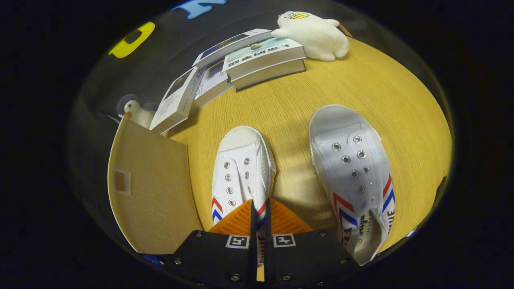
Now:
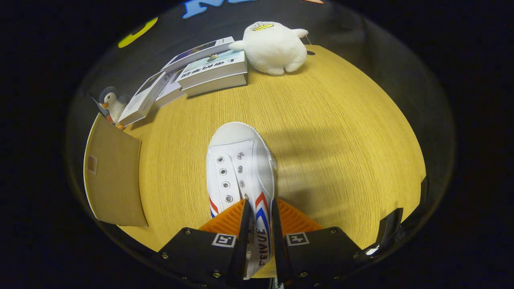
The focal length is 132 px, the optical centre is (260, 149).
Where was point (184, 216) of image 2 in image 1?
hidden
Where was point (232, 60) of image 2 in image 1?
[286, 45]
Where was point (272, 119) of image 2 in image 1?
[352, 102]
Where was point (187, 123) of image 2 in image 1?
[250, 115]
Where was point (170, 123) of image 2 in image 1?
[223, 119]
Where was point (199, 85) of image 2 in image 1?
[254, 73]
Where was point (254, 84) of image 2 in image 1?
[313, 70]
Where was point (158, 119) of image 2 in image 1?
[203, 119]
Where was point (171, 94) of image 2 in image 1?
[212, 90]
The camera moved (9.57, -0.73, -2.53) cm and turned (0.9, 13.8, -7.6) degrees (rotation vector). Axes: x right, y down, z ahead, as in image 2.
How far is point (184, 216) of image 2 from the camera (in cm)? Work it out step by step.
In image 1: hidden, so can't triangulate
Estimated depth: about 18.1 cm
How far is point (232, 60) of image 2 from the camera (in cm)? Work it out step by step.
In image 1: (286, 45)
Lens distortion: too large to triangulate
Estimated depth: about 21.5 cm
